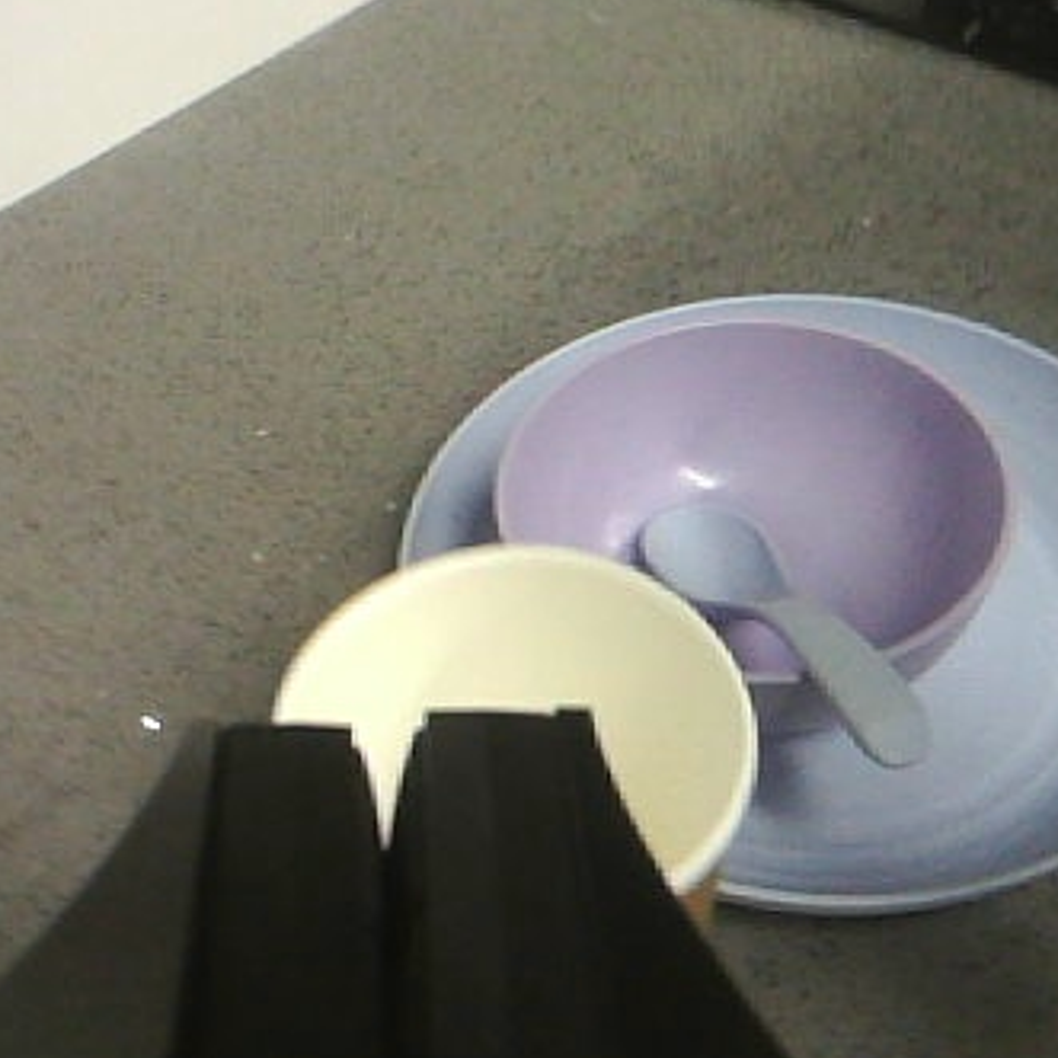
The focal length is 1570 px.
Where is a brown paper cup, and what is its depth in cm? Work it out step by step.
Position in the image: (519, 666)
Edge pixels: (290, 665), (756, 745)
Size in the image = √((756 - 290)² + (745 - 665)²) = 473 px
True size ≈ 9.6 cm
Distance = focal length × true size / size in the image = 1570 × 9.6 / 473 = 31.9 cm
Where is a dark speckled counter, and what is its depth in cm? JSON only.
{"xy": [43, 461], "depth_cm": 56.9}
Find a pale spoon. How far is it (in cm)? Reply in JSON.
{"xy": [787, 621], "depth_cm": 39.2}
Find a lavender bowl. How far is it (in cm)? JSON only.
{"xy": [807, 445], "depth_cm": 47.9}
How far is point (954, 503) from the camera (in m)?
0.438
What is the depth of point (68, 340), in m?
0.617
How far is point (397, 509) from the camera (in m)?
0.524
